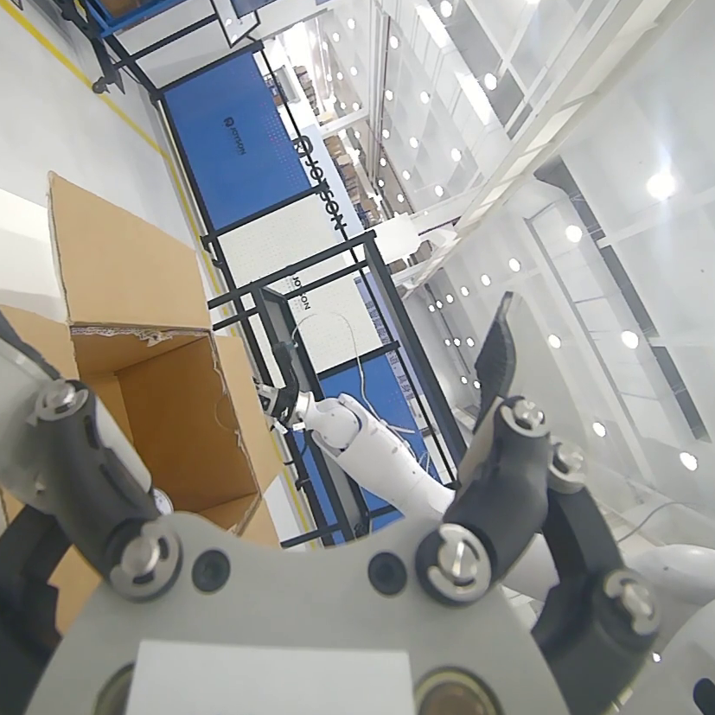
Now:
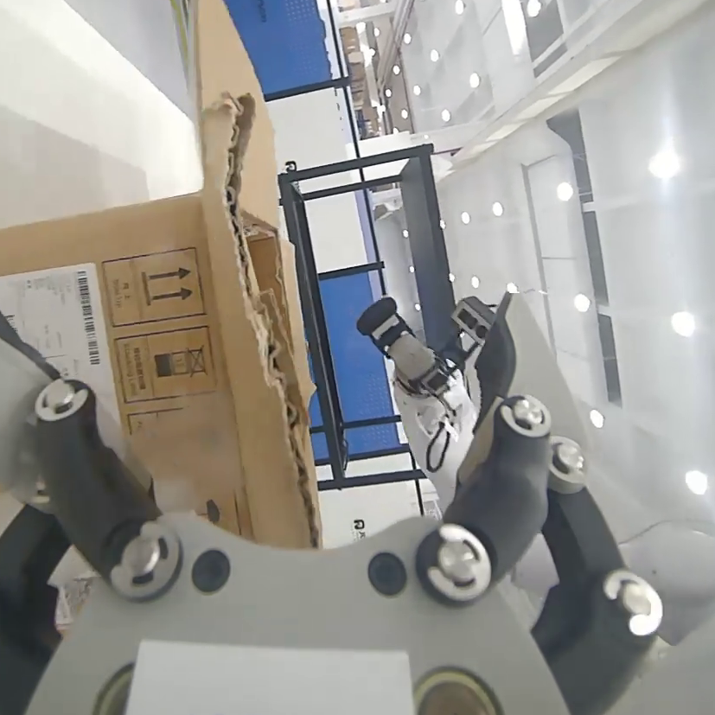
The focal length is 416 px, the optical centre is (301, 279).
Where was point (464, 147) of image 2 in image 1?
[463, 215]
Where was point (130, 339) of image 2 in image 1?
hidden
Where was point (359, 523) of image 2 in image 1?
hidden
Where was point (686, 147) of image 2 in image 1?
[676, 163]
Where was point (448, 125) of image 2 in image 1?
[443, 199]
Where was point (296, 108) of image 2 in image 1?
[292, 217]
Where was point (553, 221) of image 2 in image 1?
[573, 264]
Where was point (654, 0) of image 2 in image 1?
[596, 47]
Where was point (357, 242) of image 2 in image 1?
[368, 328]
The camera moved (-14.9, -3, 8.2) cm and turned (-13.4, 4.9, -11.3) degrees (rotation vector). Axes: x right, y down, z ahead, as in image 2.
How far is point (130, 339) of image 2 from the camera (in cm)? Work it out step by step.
Same point in image 1: hidden, so can't triangulate
Depth: about 19.7 cm
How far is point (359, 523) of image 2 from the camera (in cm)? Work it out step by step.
Same point in image 1: hidden, so can't triangulate
Depth: about 301.2 cm
